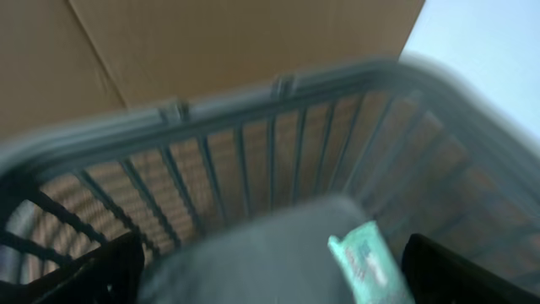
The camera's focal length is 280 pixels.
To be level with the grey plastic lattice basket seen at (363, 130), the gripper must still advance twenty-four centimetres.
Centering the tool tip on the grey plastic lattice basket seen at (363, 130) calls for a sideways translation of eleven centimetres right.
